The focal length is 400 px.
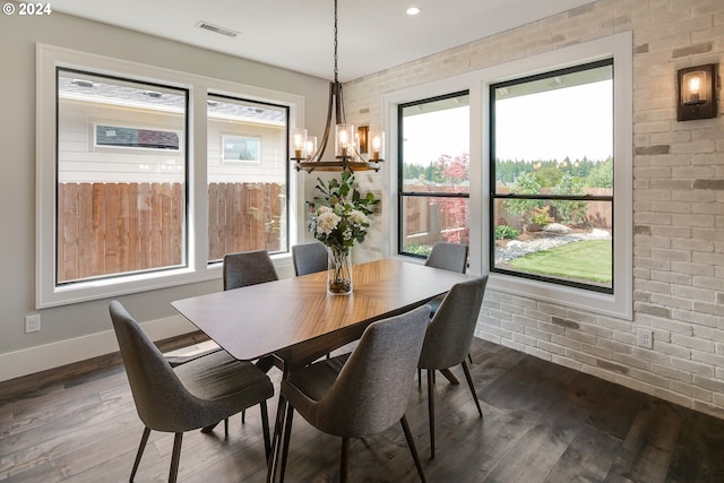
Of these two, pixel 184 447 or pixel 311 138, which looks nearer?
pixel 184 447

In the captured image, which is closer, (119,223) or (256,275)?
(256,275)

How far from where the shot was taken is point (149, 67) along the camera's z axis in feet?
11.7

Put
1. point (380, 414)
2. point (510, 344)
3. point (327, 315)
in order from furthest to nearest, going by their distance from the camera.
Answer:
point (510, 344) > point (327, 315) > point (380, 414)

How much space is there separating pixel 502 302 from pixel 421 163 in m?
1.81

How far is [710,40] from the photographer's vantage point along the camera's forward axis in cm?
245

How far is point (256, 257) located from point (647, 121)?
297cm

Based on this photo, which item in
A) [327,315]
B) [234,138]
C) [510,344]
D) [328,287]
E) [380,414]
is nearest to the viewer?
[380,414]

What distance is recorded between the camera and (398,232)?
482 centimetres

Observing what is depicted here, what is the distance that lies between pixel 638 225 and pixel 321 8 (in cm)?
282

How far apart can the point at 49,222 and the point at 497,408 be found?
3642 millimetres

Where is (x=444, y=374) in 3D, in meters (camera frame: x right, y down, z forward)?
(0.60, 0.97, 2.89)

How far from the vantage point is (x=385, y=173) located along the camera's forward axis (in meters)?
4.74

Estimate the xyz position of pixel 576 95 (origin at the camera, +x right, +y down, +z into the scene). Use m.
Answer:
(1.75, -1.19, 3.24)

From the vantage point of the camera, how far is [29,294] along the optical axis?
3123 millimetres

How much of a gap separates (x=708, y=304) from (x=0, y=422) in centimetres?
451

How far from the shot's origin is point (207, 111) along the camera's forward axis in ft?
13.4

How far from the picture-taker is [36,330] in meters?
3.17

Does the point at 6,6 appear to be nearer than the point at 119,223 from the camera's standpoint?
Yes

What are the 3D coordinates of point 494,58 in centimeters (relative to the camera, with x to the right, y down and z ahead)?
(120, -165, 357)

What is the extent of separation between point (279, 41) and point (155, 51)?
1124 mm

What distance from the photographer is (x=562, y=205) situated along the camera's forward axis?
10.9ft

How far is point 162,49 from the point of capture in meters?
3.65
